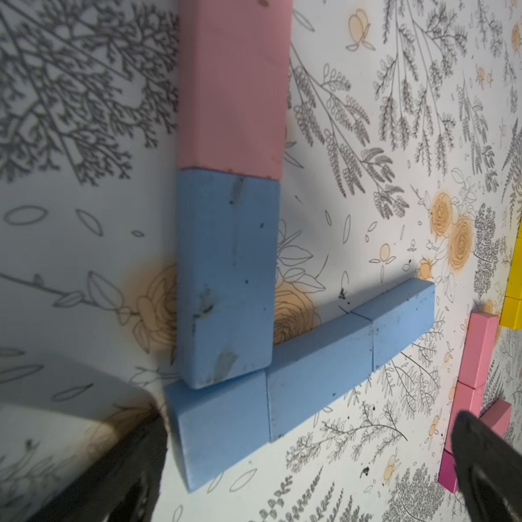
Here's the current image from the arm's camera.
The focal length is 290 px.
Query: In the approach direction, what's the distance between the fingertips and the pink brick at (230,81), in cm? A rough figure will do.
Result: 3 cm
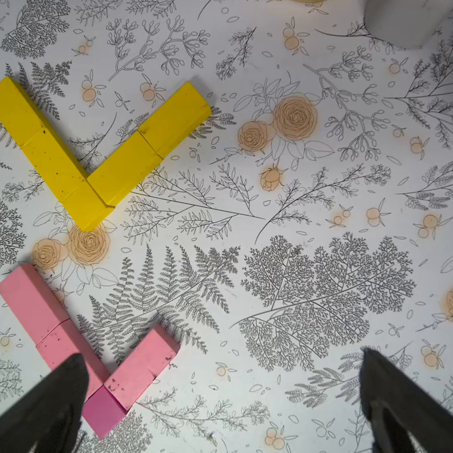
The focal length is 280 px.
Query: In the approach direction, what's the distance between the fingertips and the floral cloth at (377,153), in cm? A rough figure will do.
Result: 18 cm
